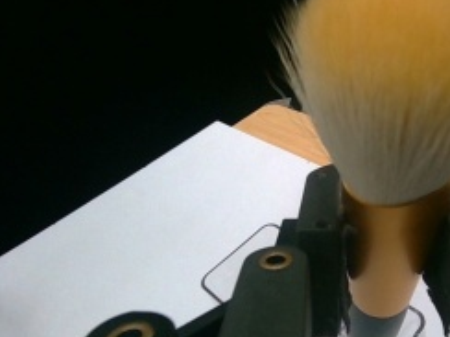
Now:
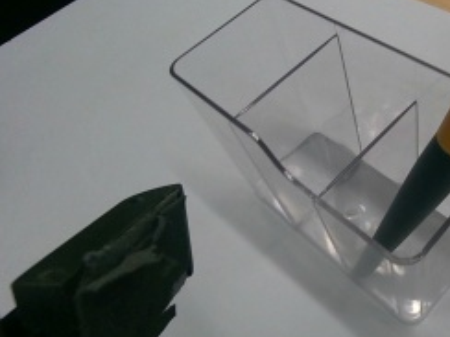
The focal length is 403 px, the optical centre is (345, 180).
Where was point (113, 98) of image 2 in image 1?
[138, 275]
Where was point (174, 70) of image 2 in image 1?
[203, 284]
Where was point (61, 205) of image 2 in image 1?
out of view
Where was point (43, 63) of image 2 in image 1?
[80, 244]
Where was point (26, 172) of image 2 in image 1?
out of view
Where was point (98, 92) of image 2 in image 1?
[125, 270]
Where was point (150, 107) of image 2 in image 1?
[168, 284]
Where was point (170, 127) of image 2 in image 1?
[184, 302]
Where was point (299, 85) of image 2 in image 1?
hidden
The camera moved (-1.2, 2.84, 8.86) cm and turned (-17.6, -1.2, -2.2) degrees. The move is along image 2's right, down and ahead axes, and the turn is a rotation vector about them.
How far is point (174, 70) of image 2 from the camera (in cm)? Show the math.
Match in image 1: (203, 284)
Lens distortion: small
With the camera's turn undone = (203, 284) rotated by (17.6, 1.2, 2.2) degrees = (215, 153)
Disparity in y = 153 - 70 = 83 px
Pixels from centre = 153 - 180 = -27 px
Depth = (focal length × move down - pixels from centre × move ahead) / disparity = (403 × 2.84 - (-27) × 8.86) / 83 = (1144.52 - (-239.22)) / 83 = 1383.74 / 83 = 16.7 cm
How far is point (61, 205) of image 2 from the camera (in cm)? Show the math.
Match in image 1: out of view, so can't triangulate
Depth ≈ 27.0 cm
